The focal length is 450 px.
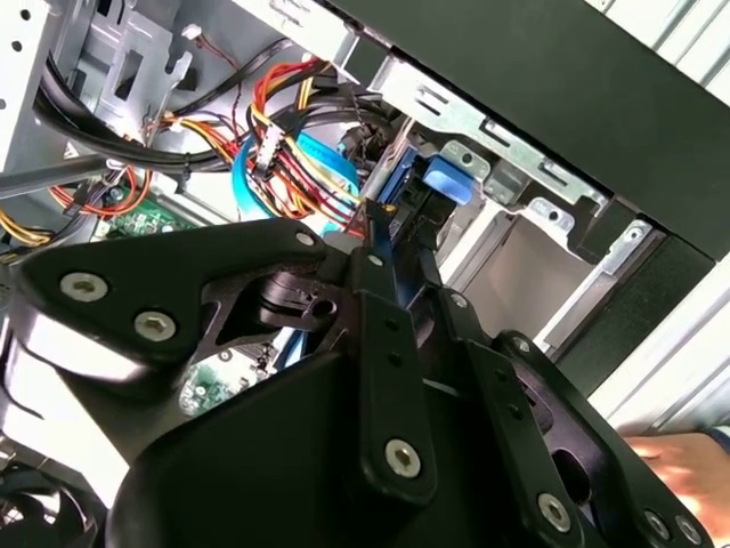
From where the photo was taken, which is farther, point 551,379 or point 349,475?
point 551,379

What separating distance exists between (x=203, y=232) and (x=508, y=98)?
0.093 metres

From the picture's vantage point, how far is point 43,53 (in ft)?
0.478

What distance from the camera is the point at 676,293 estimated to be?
0.144 meters

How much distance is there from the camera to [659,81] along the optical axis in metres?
0.125

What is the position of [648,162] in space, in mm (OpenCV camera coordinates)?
(85, -32, 133)

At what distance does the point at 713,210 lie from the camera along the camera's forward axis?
0.136 m

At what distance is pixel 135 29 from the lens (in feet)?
0.763

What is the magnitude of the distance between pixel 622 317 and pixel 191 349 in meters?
0.138

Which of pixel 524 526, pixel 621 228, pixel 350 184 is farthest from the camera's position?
pixel 350 184

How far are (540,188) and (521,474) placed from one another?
0.357 feet

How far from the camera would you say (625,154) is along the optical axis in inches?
5.22

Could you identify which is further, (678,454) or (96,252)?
(678,454)

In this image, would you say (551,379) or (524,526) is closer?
(524,526)

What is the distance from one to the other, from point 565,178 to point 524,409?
83 millimetres

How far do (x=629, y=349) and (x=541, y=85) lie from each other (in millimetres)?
92

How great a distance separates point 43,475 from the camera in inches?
13.26

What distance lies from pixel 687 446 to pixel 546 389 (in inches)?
13.47

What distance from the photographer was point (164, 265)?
3.11 inches

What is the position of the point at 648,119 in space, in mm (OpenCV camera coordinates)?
(82, -44, 129)

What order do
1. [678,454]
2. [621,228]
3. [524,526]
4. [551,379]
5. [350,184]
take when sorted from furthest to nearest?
[678,454]
[350,184]
[621,228]
[551,379]
[524,526]

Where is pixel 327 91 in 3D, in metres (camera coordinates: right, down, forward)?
(-0.018, -0.092, 0.231)

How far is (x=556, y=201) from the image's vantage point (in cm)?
15.2
